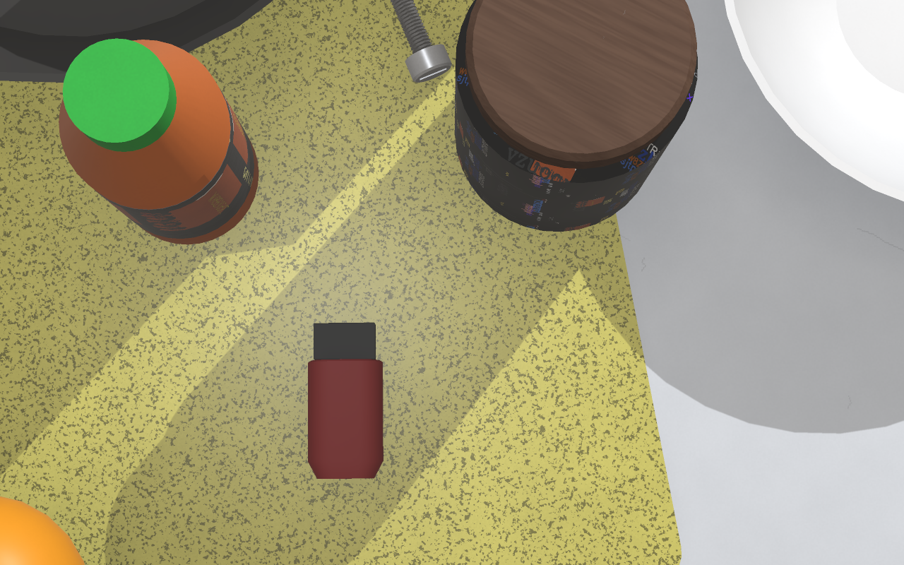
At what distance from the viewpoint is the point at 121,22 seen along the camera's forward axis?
0.60 metres

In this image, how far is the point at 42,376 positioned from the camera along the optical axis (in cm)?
58.9

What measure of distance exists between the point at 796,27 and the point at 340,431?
0.22m

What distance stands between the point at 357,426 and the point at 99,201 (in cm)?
12.5

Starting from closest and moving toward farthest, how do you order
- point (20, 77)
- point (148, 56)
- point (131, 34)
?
point (148, 56), point (20, 77), point (131, 34)

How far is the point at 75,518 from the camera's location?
22.97 inches

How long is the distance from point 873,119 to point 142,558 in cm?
30.1

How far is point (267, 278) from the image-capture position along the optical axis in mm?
593

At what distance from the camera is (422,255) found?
594mm

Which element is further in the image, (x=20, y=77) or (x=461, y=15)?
(x=461, y=15)

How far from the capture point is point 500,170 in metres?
0.51

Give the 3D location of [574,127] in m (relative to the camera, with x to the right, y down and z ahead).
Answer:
(0.035, -0.044, 0.474)

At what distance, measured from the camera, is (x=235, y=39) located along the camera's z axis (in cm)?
60.4

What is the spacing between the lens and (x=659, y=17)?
1.569 feet

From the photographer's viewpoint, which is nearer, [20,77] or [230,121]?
[230,121]

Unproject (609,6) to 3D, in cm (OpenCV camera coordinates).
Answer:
(4.5, -7.9, 47.9)

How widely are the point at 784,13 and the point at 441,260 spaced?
0.15 meters

